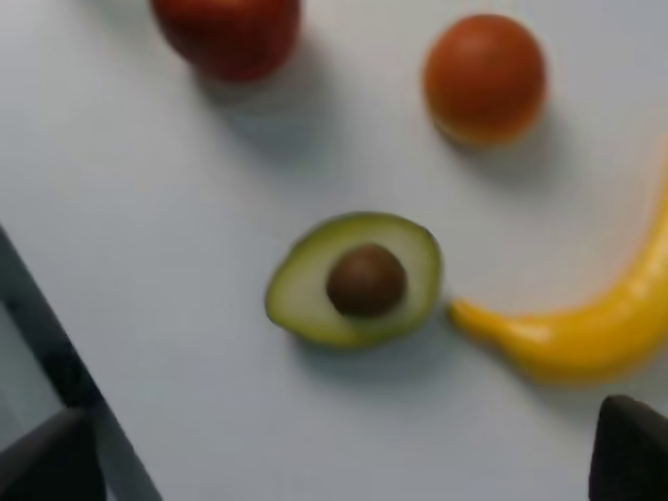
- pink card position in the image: no pink card visible
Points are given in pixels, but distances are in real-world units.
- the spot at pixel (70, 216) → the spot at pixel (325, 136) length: 5.9 inches
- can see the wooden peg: no
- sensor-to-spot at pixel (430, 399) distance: 13.5 inches
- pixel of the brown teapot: not in frame
